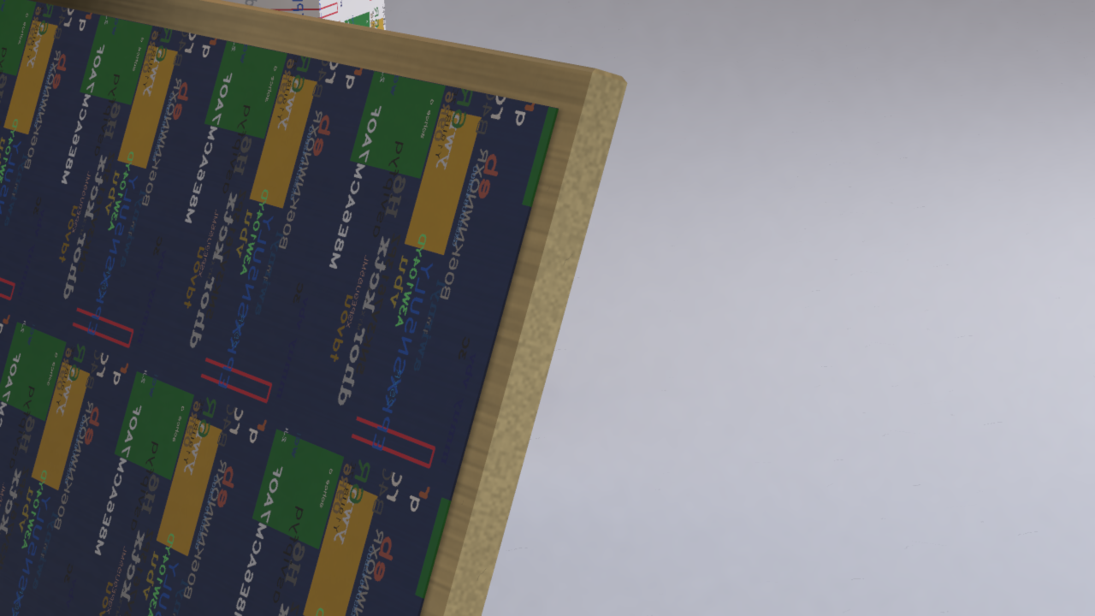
From the lens, the point at (1086, 168) is about 6.3 feet away.
From the lens, the point at (628, 39) is about 8.3 feet away.
The distance from the camera to the point at (687, 22) is 8.6 feet.
The z-distance from the camera to the point at (341, 394) is 2.6 feet.
The distance of the point at (624, 375) from the point at (1086, 168) is about 1.7 feet.
In this photo, of the point at (1032, 162) and the point at (1004, 45), the more distant one is the point at (1004, 45).
Measured from the camera, the point at (624, 375) is 4.8 feet away.
